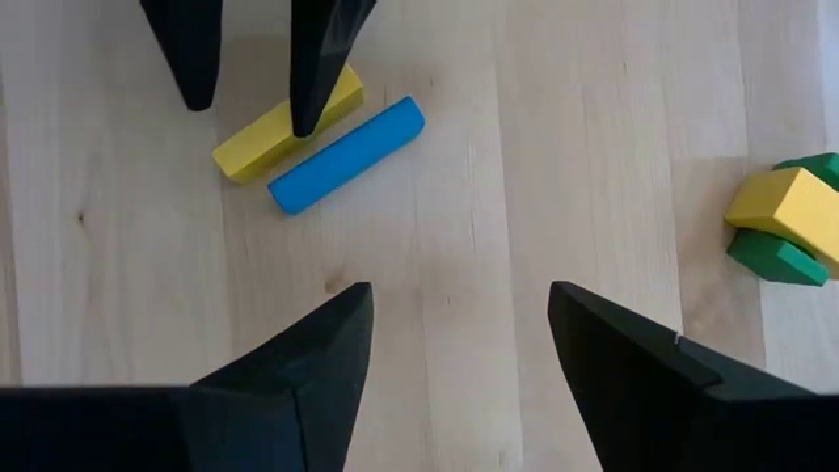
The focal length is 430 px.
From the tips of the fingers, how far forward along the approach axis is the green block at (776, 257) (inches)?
about 3.7 in

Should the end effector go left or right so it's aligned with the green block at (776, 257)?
right

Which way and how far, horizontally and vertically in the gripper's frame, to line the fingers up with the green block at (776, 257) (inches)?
6.5 in right, 1.0 in down

